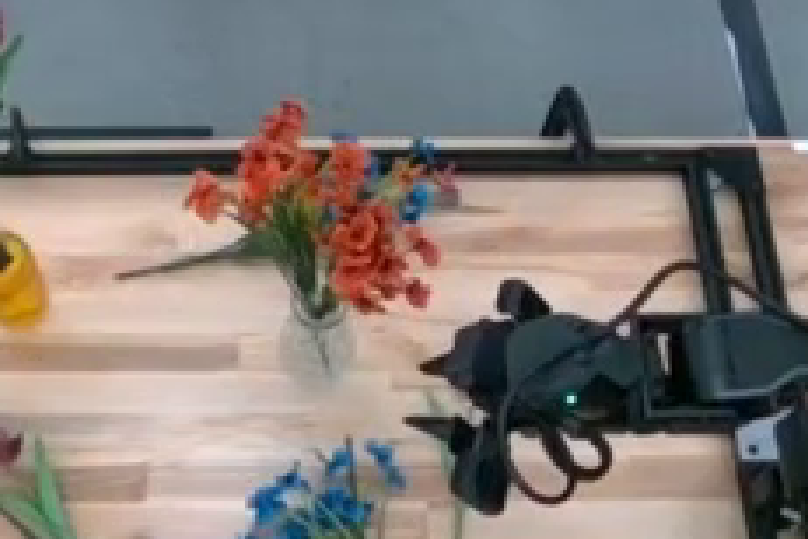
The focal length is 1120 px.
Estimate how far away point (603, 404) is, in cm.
74.8
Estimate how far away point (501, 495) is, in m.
0.84
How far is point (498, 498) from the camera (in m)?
0.83
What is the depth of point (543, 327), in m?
0.75
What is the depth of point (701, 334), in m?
0.75
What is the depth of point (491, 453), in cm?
83.0
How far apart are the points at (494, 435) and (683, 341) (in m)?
0.16
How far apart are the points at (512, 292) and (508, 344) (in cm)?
7.4
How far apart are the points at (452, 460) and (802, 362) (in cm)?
25.0
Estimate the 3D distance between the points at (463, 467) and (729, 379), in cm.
19.7
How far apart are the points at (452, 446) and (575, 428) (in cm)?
9.2
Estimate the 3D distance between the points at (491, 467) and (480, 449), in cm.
1.5
